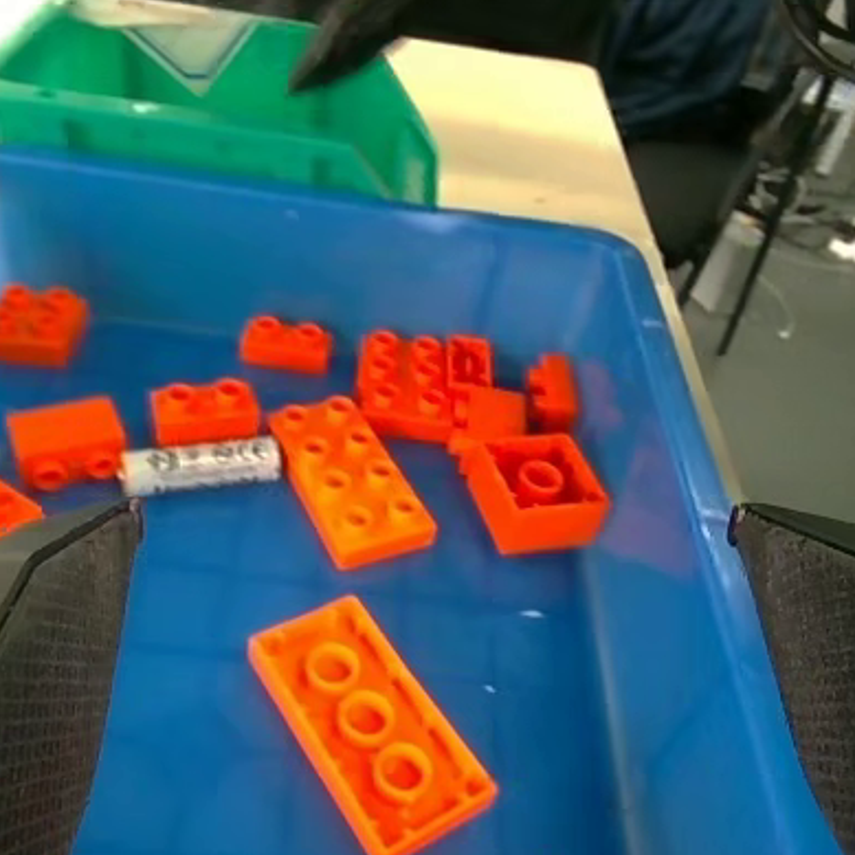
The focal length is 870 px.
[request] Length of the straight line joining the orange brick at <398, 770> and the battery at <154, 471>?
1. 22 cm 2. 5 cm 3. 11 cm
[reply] 3. 11 cm
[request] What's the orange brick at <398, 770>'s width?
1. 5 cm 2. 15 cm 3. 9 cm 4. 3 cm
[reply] 4. 3 cm
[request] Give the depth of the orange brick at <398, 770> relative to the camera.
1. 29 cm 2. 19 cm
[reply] 2. 19 cm
